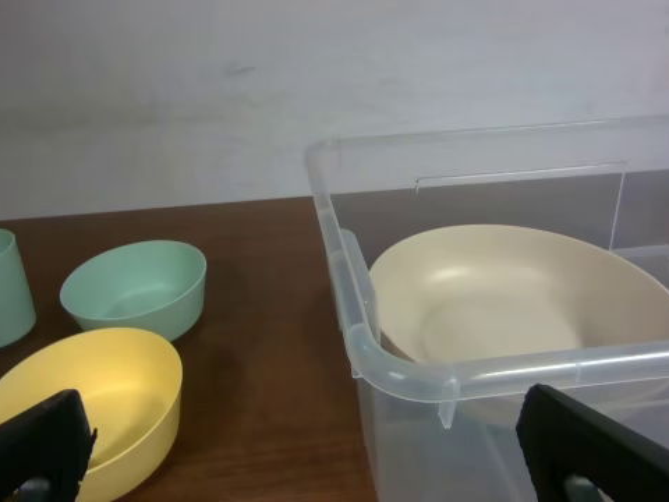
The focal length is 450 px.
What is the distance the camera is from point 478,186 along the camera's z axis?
41.0cm

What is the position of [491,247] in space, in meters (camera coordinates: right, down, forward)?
(0.133, -0.003, 0.392)

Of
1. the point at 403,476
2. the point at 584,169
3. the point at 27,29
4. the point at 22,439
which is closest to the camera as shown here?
the point at 22,439

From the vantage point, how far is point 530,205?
0.426 meters

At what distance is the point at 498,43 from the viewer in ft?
1.840

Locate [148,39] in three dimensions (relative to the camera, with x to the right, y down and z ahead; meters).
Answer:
(-0.216, -0.245, 0.512)

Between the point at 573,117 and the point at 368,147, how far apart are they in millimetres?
386

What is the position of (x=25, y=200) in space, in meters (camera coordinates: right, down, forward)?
(-0.417, -0.069, 0.585)

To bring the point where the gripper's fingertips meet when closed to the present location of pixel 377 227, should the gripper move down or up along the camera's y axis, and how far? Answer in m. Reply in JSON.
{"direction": "up", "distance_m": 0.055}

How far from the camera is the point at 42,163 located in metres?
0.564

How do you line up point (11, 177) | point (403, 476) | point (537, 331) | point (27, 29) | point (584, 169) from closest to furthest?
point (403, 476), point (537, 331), point (584, 169), point (27, 29), point (11, 177)

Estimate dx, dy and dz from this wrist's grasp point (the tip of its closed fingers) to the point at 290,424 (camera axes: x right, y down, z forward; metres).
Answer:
(-0.023, 0.080, 0.201)

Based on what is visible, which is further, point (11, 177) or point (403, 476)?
point (11, 177)

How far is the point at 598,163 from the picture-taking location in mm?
412

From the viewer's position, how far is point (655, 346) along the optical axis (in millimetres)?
178

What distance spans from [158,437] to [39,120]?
1.573 feet

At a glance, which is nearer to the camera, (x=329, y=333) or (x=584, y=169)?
(x=329, y=333)

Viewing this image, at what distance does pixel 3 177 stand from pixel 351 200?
0.483 meters

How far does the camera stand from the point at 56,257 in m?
0.495

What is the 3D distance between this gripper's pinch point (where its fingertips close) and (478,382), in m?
0.092

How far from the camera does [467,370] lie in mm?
167

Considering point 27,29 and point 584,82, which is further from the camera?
point 584,82

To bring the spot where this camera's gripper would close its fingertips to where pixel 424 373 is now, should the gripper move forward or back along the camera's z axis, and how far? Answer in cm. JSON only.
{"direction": "forward", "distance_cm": 7.0}

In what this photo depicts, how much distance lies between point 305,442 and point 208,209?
39.1 cm

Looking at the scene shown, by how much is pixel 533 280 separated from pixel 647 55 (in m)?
0.412

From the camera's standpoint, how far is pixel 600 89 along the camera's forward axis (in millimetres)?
603

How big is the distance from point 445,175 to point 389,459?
9.98 inches
